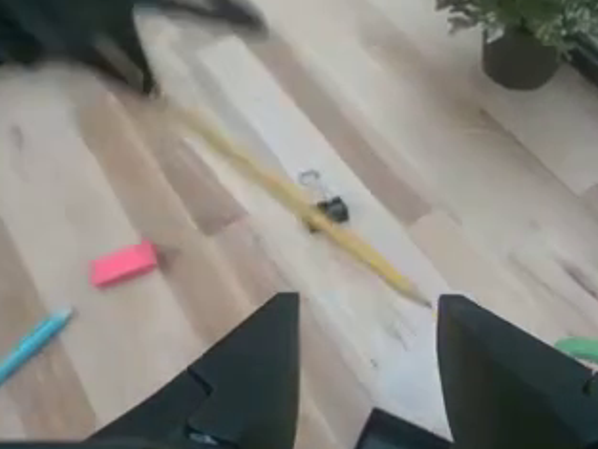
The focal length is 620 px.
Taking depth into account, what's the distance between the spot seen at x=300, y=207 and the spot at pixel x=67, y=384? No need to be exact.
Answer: Approximately 9 in.
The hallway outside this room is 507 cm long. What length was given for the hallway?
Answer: 507 cm
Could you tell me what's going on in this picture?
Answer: A gripper's dark jaws hover over a wooden surface scattered with small stationery items, with a potted plant near the top and a blurry dark shape in the upper left.
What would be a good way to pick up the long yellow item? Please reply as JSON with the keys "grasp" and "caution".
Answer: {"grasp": "Close the jaws across its thin shaft near the middle", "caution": "Avoid catching the black clip beside it and don't press on the pointed tip"}
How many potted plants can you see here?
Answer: There is one potted plant.
